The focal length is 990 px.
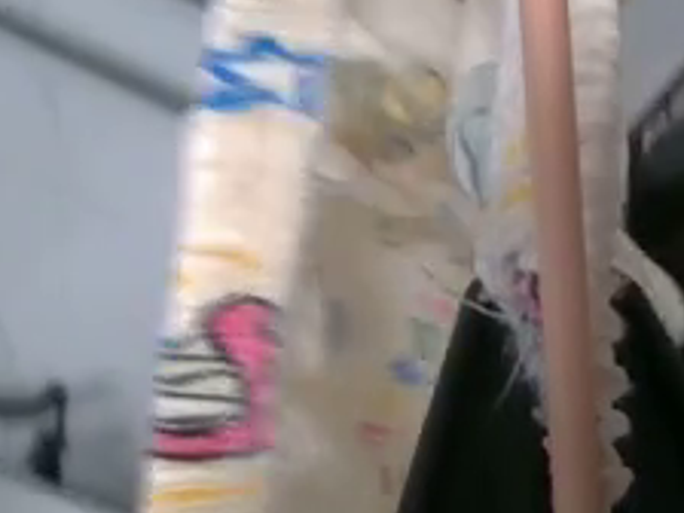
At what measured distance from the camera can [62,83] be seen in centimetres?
123.5

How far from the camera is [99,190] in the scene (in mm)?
1197

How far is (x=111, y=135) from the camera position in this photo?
4.002ft

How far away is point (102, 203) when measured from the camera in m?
1.194

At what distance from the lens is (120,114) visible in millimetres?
1228

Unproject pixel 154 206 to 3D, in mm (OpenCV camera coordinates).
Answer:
(-215, -57, 1197)

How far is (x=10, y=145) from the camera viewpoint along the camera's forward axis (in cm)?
120.6

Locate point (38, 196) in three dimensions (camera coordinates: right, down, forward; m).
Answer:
(-0.344, -0.067, 1.191)

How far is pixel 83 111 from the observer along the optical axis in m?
1.227

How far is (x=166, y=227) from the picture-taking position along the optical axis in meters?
1.187

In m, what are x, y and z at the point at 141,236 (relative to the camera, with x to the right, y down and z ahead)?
(-0.227, -0.022, 1.186)

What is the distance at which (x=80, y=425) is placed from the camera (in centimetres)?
111.5
